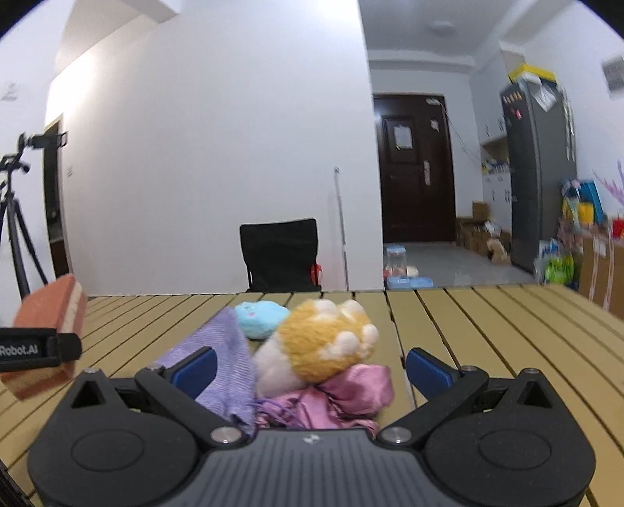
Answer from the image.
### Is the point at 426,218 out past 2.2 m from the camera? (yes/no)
yes

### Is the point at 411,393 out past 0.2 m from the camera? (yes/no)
yes

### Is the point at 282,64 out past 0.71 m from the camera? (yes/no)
yes

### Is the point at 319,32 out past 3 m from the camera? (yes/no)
no

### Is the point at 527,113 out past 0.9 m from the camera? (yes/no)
yes

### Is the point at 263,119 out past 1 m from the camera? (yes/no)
yes

